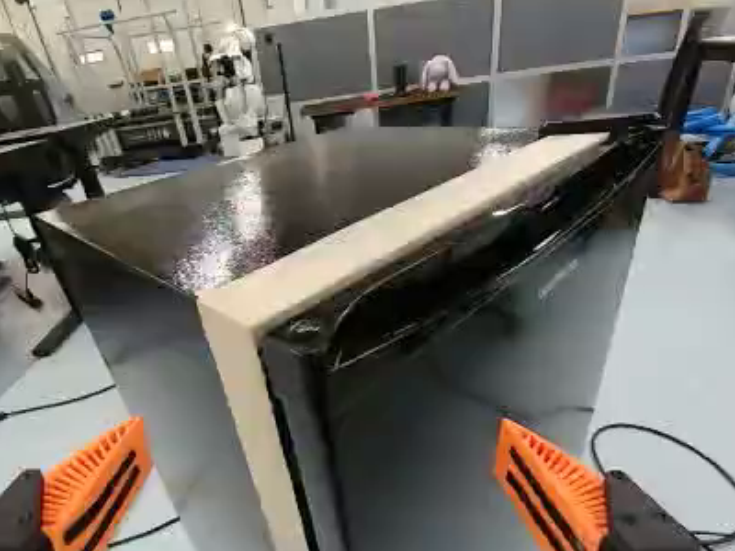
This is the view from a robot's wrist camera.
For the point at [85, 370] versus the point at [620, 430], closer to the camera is the point at [620, 430].
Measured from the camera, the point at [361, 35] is 3.283 metres away.
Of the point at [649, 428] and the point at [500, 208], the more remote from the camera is the point at [649, 428].
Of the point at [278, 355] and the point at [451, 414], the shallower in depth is the point at [278, 355].
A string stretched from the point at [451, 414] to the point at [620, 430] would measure 1.131 metres.
